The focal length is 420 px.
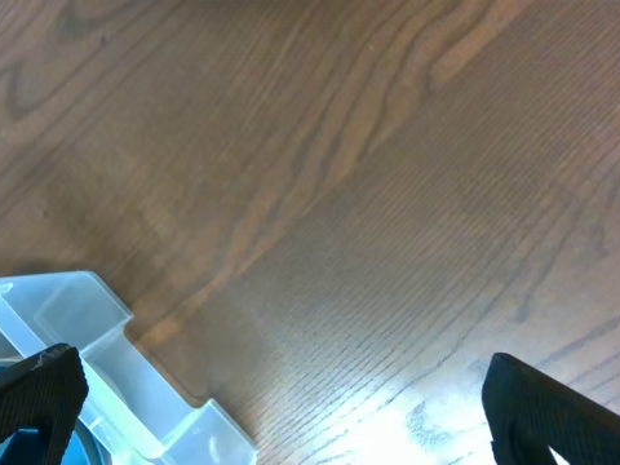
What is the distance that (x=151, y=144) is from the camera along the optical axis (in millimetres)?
365

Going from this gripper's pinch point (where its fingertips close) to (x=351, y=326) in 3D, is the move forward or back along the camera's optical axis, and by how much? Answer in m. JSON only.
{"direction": "forward", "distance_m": 0.263}

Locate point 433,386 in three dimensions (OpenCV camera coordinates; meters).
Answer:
(0.101, 0.128, 0.354)

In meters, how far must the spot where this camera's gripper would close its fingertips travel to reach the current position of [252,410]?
0.307

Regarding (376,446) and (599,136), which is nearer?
(599,136)

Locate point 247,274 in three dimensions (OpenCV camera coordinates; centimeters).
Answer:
(-5.5, 3.7, 36.4)

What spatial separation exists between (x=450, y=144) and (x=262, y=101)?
15.6 centimetres

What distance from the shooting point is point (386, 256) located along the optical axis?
0.351 m

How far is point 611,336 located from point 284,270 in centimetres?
25.8

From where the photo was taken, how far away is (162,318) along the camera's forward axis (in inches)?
14.77

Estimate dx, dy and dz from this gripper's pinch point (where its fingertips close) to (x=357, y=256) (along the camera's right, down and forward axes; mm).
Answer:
(46, -15, 259)

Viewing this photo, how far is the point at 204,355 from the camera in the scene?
0.373 meters

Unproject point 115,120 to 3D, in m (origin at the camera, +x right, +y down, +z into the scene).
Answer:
(-0.177, -0.102, 0.367)

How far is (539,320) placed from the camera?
343 mm

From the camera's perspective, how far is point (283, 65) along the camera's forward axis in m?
0.349

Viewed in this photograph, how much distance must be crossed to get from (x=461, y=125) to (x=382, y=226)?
0.100 metres

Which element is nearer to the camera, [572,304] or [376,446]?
[572,304]

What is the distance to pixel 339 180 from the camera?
1.150ft

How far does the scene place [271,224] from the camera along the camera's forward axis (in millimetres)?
359

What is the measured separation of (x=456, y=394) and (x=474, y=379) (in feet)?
0.064

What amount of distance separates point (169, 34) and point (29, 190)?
0.200 metres

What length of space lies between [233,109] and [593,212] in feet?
0.971

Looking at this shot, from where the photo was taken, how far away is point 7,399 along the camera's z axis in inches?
2.83

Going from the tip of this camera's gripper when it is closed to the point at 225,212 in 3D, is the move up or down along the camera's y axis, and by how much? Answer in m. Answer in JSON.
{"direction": "up", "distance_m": 0.052}
